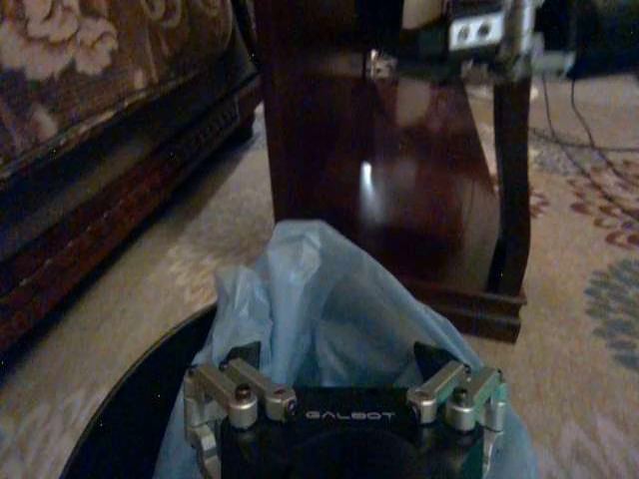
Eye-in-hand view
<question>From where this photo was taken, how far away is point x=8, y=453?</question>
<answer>Looks like 465 mm.</answer>
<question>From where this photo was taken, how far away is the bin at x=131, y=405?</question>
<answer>Looks like 228 mm.</answer>
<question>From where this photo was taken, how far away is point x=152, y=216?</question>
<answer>Looks like 891 mm.</answer>
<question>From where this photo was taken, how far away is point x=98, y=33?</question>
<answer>Looks like 515 mm.</answer>
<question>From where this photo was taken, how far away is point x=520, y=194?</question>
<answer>Looks like 472 mm.</answer>
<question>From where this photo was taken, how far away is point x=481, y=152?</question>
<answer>Looks like 924 mm.</answer>
